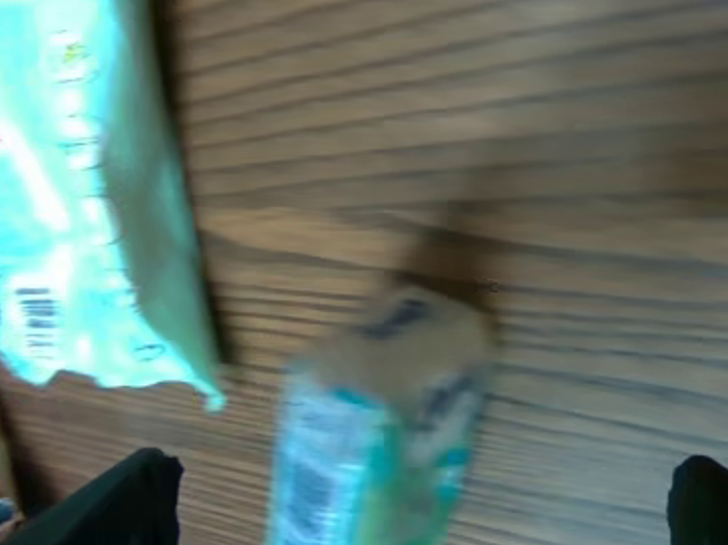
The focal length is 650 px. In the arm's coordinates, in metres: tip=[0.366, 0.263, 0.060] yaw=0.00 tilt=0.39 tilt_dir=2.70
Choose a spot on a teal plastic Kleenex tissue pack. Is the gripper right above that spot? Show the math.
Teal plastic Kleenex tissue pack: pixel (24, 26)
Where the gripper would land: (539, 325)
Offset right in the image ~ -0.120 m
Offset up in the image ~ 0.069 m
Image right, in the arm's axes = (cos(yaw), sin(yaw)) = (cos(0.00), sin(0.00)) = (1.000, 0.000)
Image up, in the arm's axes = (-sin(yaw), cos(yaw)) = (0.000, 1.000)
Move = offset right * image right + offset up * image up = -0.120 * (1.000, 0.000) + 0.069 * (0.000, 1.000) = (-0.120, 0.069) m
Target = tip + move = (0.366, 0.263) + (-0.120, 0.069) = (0.246, 0.332) m
Distance to move = sqrt((-0.120)**2 + 0.069**2) = 0.138 m
Lined up (within 0.02 m)? 0.138 >= 0.02, so no
